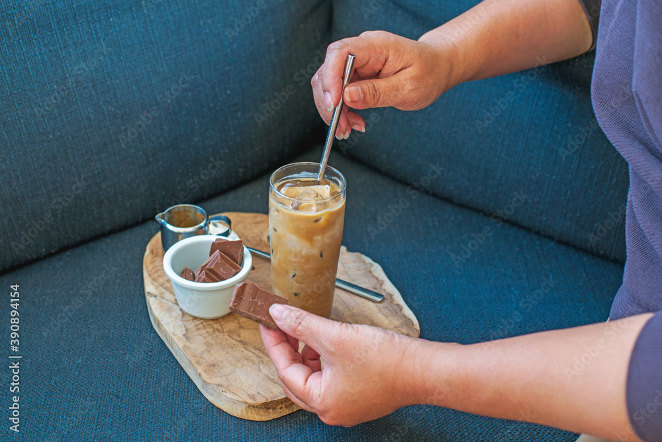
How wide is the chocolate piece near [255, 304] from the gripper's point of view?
1.1 inches
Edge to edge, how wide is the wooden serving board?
9.0 inches
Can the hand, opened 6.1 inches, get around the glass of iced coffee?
yep
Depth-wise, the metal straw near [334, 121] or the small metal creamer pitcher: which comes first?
the metal straw
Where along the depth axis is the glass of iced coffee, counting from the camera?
26.5 inches
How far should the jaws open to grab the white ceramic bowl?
3.2 inches
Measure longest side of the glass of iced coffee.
5.4 inches
